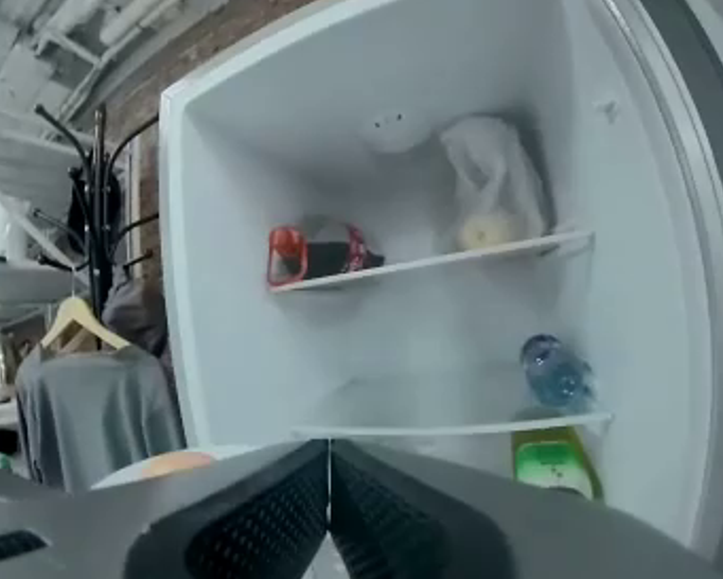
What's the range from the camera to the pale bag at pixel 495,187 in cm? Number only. 42.4
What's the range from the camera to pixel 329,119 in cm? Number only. 39.4
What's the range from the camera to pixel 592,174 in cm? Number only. 28.3
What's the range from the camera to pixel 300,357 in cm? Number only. 48.4
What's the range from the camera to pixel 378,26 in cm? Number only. 25.8
